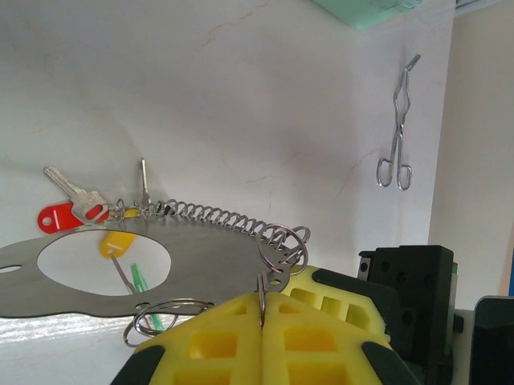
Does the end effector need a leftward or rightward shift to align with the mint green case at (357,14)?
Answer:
Right.
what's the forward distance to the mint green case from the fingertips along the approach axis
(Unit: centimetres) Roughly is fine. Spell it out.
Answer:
Forty centimetres.
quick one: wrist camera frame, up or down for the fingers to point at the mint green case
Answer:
Up.
